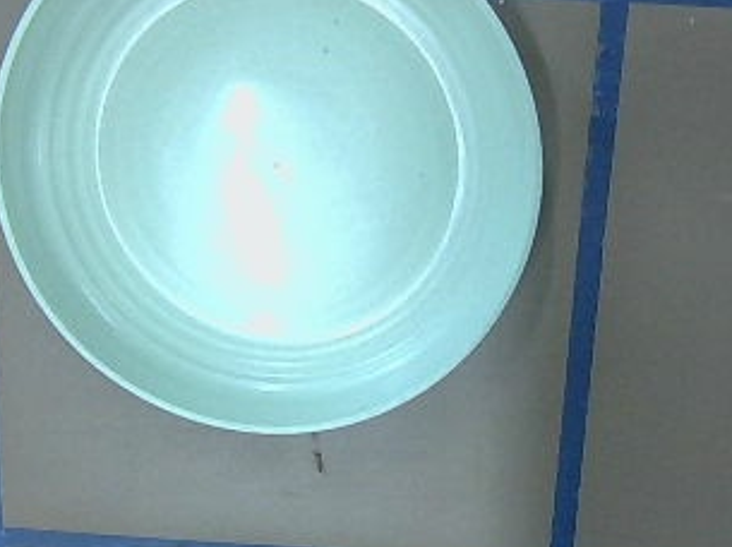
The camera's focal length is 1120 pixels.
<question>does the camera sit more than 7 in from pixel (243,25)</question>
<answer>yes</answer>
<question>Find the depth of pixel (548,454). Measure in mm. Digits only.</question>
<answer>448</answer>
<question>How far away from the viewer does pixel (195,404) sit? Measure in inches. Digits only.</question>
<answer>16.9</answer>
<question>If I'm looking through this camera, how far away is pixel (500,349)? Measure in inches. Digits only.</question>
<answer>17.2</answer>
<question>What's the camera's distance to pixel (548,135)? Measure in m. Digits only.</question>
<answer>0.415</answer>
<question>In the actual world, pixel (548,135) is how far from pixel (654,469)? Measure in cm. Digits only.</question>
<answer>14.2</answer>
